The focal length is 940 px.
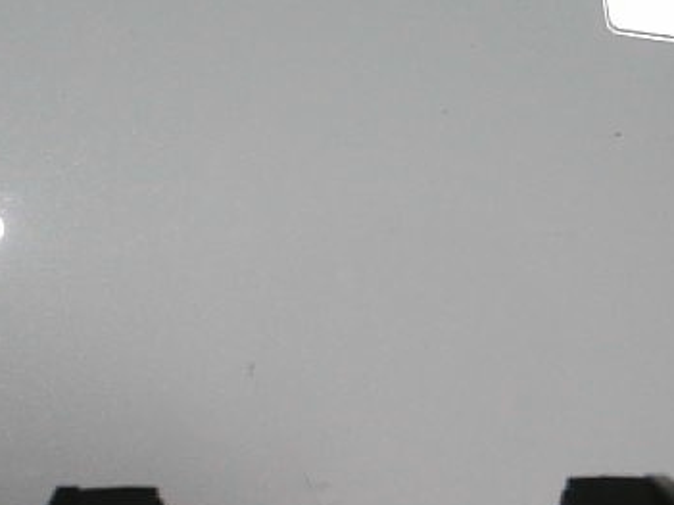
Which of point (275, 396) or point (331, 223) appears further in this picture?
point (331, 223)

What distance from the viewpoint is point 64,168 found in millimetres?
469

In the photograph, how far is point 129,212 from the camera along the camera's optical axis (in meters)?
0.461

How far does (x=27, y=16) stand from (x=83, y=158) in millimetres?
97

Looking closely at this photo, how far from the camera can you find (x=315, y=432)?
1.372 feet

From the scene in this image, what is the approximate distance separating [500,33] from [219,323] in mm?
250

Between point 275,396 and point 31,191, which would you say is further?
point 31,191

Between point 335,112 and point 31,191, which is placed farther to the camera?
point 335,112

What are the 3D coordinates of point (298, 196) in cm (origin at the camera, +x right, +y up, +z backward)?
(-1.9, 2.8, -47.9)

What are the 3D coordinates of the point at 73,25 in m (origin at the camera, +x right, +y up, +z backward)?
(-0.140, 0.121, -0.514)

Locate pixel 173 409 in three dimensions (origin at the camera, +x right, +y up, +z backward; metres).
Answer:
(-0.072, -0.069, -0.414)

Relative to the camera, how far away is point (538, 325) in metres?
0.463

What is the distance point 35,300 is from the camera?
431mm

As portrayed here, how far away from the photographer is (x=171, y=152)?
1.580ft

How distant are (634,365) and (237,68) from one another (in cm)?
25.8

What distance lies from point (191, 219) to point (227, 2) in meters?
0.145

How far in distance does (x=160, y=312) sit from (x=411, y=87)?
0.636ft

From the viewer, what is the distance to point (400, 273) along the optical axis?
46.6 centimetres

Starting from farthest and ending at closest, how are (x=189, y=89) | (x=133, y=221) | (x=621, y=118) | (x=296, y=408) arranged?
1. (x=621, y=118)
2. (x=189, y=89)
3. (x=133, y=221)
4. (x=296, y=408)

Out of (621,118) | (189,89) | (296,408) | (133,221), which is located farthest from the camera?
(621,118)

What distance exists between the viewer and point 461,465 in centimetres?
42.1

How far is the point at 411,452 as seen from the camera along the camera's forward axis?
420 millimetres

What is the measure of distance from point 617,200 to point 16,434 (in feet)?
1.062
